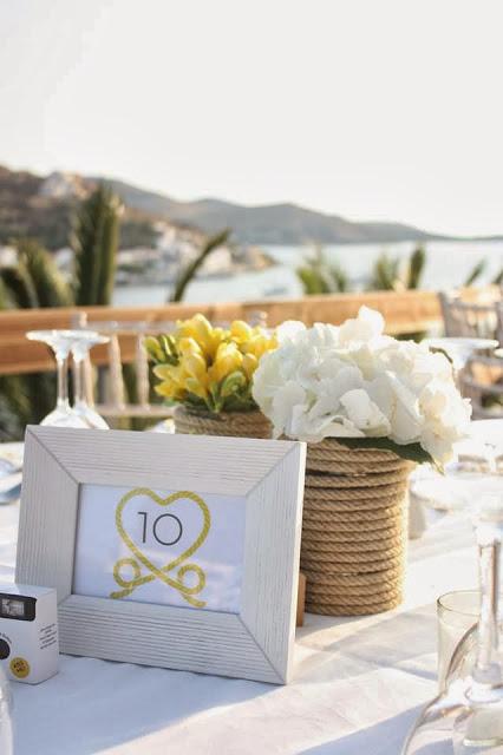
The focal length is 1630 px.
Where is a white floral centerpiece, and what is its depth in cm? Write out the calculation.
Location: (359, 448)
Edges: (359, 312), (359, 614)
Span in pixels = 614 - 312 = 302 px
True span ~ 27.2 cm
Distance = focal length * true span / span in pixels = 1630 * 27.2 / 302 = 146.8 cm
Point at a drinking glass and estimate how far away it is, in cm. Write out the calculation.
Location: (79, 381)
Edges: (83, 330), (89, 426)
Span in pixels = sqrt((89 - 83)**2 + (426 - 330)**2) = 96 px
True span ~ 11.0 cm
Distance = focal length * true span / span in pixels = 1630 * 11.0 / 96 = 186.8 cm
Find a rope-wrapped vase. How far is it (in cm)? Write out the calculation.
Location: (353, 529)
Edges: (353, 448), (353, 614)
Span in pixels = 614 - 448 = 166 px
True span ~ 15.0 cm
Distance = focal length * true span / span in pixels = 1630 * 15.0 / 166 = 147.3 cm
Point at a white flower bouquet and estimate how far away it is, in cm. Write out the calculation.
Location: (361, 389)
Edges: (260, 363), (468, 418)
Span in pixels = sqrt((468 - 260)**2 + (418 - 363)**2) = 215 px
True span ~ 19.1 cm
Distance = focal length * true span / span in pixels = 1630 * 19.1 / 215 = 144.8 cm
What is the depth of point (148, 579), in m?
1.389
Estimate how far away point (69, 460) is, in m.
1.421
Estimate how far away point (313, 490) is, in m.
1.477
